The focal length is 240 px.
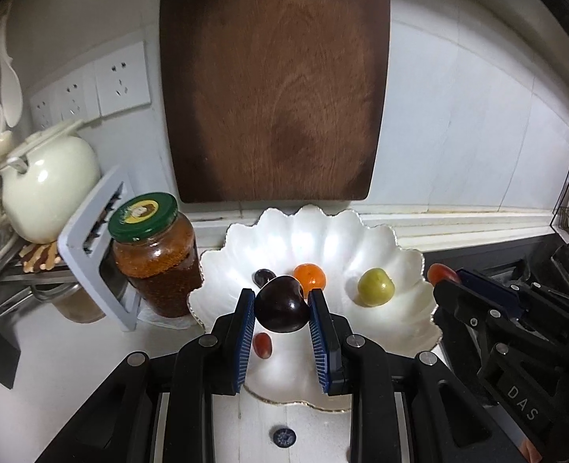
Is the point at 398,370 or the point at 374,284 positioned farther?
the point at 374,284

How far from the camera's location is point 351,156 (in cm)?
29.3

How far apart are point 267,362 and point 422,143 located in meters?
0.374

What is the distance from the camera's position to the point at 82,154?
0.683 ft

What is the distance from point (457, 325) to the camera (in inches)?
10.24

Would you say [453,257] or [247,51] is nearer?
[247,51]

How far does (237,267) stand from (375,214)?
24.7 centimetres

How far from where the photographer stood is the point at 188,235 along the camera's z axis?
252 millimetres

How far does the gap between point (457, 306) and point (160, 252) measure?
252mm

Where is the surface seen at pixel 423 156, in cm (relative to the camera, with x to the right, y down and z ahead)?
(22.4, -12.1, 33.1)

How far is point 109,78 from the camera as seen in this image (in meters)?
0.210

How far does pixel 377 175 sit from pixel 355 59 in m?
0.183

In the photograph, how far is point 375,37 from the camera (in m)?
0.197

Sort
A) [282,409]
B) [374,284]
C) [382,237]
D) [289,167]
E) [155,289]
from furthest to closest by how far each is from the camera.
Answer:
1. [382,237]
2. [289,167]
3. [374,284]
4. [155,289]
5. [282,409]

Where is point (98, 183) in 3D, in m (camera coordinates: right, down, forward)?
(-0.226, -0.059, 0.227)

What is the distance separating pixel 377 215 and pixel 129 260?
14.63 inches

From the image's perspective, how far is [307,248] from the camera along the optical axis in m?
0.364

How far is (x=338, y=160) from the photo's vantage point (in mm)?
297

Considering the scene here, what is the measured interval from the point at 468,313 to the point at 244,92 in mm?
284

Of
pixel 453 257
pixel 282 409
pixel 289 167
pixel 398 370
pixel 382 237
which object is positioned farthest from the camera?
pixel 453 257

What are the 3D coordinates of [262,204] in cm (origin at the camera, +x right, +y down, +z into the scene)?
(-3.3, -4.1, 36.8)

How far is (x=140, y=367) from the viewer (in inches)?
2.15

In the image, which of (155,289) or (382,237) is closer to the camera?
(155,289)
